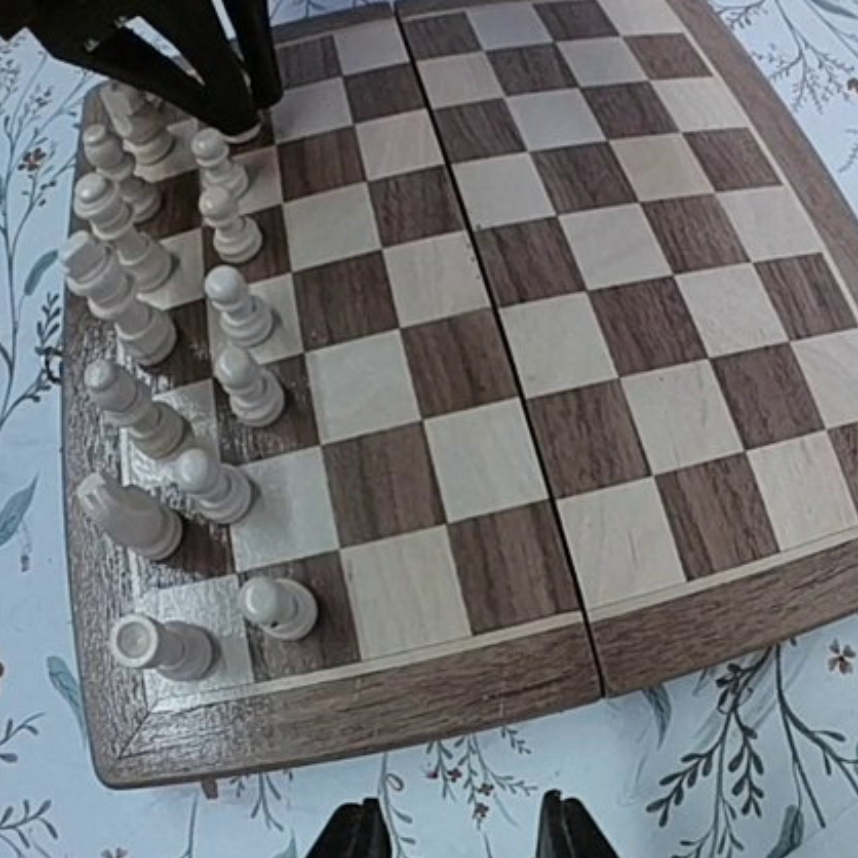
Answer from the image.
**Question:** Tell me if the board located at (x=672, y=208) is further right than the fingers.
**Answer:** yes

**Question:** What vertical correction in the tool frame aligns the tool tip with the board located at (x=672, y=208)?
**Answer:** Nudge it 7.5 centimeters up.

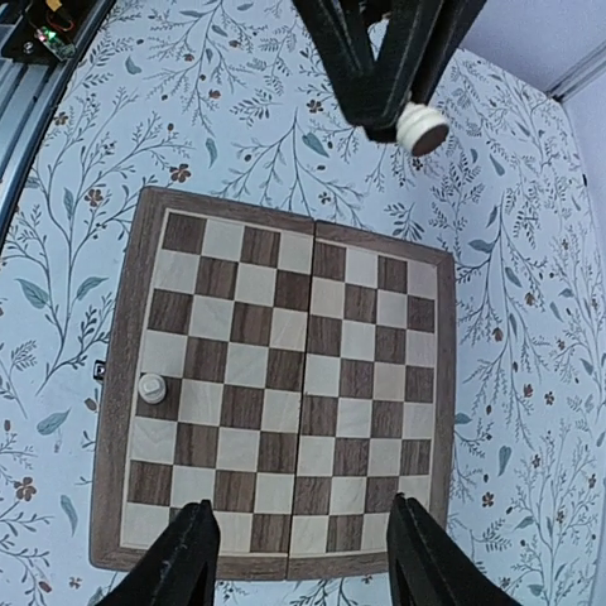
**Question:** Tell me if the board located at (x=279, y=379) is further right than the fingers.
**Answer:** no

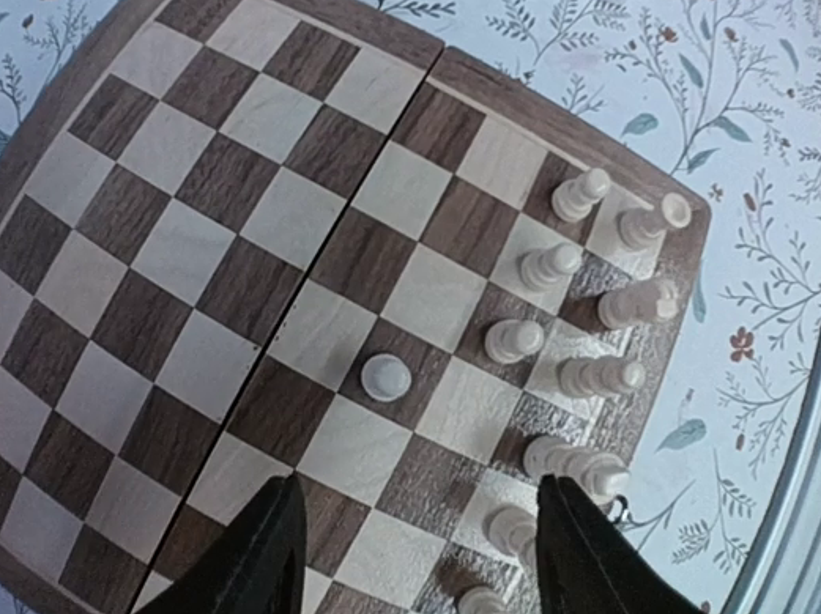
**Question:** Tell me if the board located at (x=205, y=224) is further right than the fingers.
**Answer:** no

